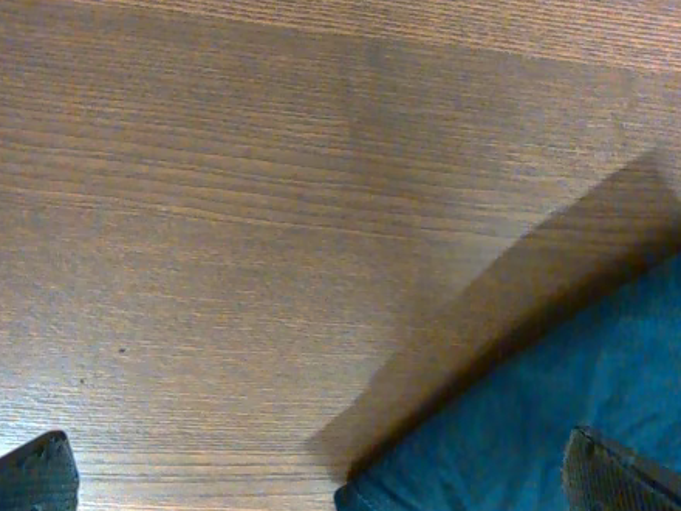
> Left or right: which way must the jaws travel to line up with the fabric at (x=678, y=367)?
right
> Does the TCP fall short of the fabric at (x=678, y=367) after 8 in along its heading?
no
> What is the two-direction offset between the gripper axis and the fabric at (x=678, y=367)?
right 7.4 in and down 3.4 in
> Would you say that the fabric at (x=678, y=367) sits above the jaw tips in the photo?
yes
